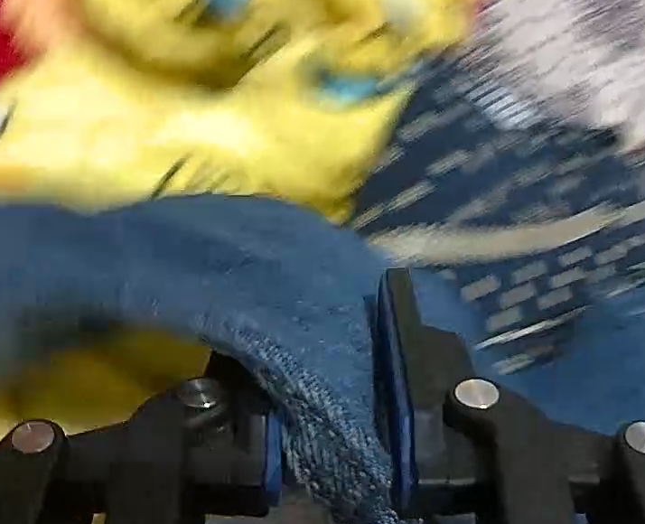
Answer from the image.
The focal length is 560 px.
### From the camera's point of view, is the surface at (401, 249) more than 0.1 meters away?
Yep.

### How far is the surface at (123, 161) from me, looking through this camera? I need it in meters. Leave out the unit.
0.249

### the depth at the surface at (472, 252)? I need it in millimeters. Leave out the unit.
258

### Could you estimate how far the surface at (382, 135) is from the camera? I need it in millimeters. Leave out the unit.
279

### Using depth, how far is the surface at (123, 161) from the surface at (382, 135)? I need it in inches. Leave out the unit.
5.1

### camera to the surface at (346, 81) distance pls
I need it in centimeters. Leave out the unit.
27.0

